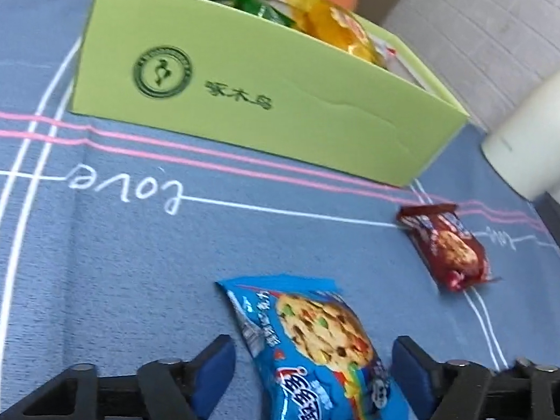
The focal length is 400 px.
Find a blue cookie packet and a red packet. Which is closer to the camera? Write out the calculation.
Blue cookie packet: pixel (317, 361), depth ≈ 14.8 cm
Red packet: pixel (451, 247), depth ≈ 28.4 cm
Depths: 14.8 < 28.4
Answer: blue cookie packet
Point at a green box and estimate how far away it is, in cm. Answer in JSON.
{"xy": [256, 111], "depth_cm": 24.7}
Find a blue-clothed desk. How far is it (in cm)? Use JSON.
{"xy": [42, 246], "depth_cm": 14.8}
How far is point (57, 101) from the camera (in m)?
0.20
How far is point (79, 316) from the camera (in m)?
0.14
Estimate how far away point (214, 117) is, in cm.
24.1
